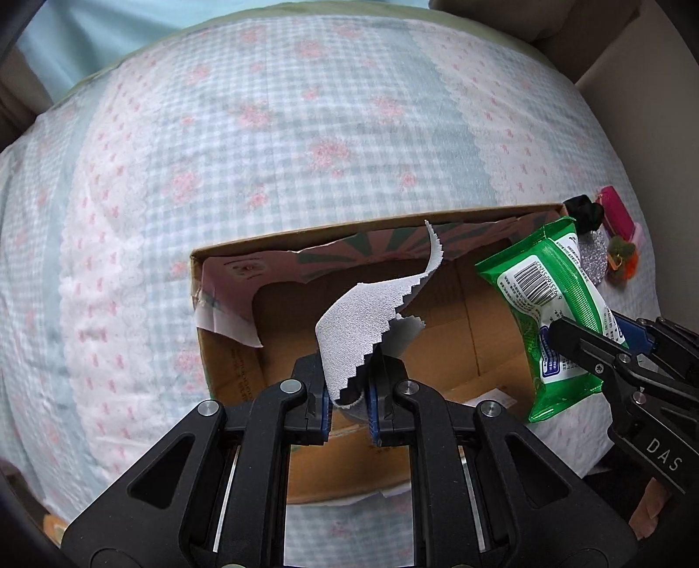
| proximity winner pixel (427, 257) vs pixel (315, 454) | Pixel (315, 454). |
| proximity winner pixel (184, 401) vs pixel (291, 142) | Pixel (184, 401). |
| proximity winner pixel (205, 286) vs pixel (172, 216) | Pixel (205, 286). |
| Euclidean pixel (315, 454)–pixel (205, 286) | 154 mm. |
